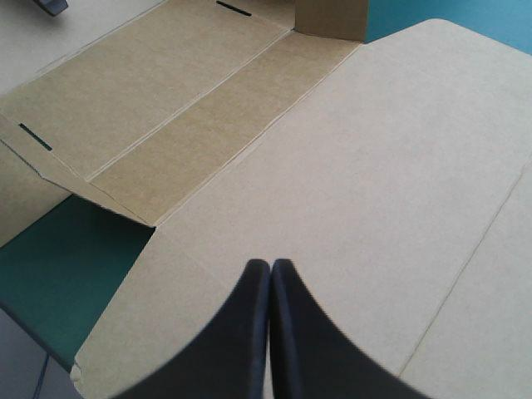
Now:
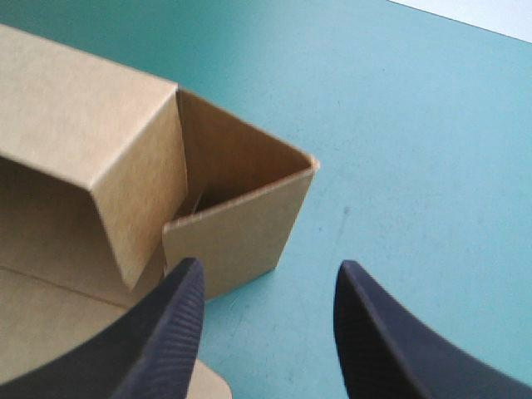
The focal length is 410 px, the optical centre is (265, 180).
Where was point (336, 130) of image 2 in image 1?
out of view
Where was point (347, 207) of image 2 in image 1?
out of view
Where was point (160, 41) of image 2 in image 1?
out of view
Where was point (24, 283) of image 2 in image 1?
[219, 117]
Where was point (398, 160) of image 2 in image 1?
out of view
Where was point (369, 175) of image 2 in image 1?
out of view
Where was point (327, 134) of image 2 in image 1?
out of view
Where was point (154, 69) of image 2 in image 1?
out of view
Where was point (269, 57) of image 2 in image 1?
out of view
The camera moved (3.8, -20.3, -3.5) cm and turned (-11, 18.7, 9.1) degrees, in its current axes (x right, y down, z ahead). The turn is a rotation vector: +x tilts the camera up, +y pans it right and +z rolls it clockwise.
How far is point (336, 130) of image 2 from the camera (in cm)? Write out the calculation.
In image 1: out of view, so can't triangulate
Estimated depth: about 49.1 cm
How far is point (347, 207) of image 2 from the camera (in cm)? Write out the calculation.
In image 1: out of view, so can't triangulate
Estimated depth: about 44.4 cm
